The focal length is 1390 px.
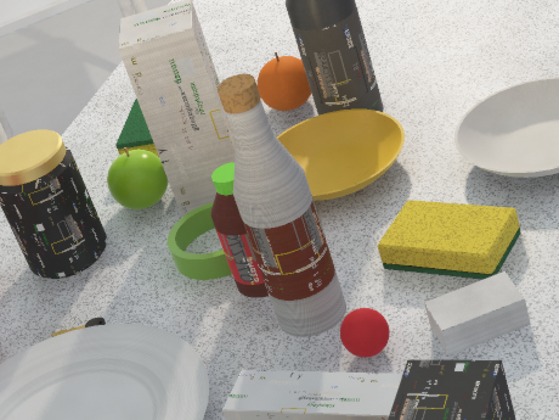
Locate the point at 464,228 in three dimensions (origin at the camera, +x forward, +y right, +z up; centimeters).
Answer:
(118.7, 15.7, -1.6)

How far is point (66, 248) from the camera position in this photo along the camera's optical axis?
1.32 metres

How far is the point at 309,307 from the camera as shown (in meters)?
1.15

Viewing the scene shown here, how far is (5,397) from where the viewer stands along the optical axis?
1.20 meters

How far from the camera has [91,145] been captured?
154.7 cm

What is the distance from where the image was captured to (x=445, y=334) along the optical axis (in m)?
1.09

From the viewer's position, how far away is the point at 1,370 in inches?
48.12

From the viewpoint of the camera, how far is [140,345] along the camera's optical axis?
1202mm

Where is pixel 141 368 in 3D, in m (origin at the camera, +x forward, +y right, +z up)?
(1.182, -0.117, -0.135)

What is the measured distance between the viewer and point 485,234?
117.2 cm

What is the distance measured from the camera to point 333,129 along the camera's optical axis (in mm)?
1402

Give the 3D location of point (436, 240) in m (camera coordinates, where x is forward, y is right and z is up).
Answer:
(1.183, 0.133, -0.026)
